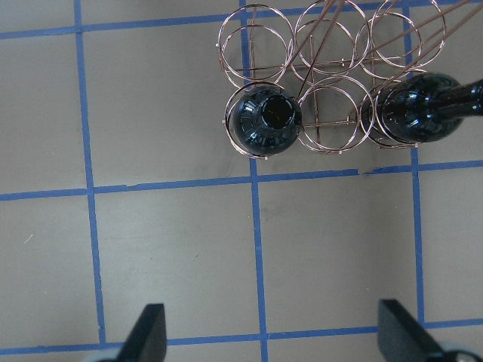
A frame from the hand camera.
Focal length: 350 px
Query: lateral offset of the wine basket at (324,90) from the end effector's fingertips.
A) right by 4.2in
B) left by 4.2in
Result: A
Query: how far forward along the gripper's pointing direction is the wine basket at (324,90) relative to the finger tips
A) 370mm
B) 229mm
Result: A
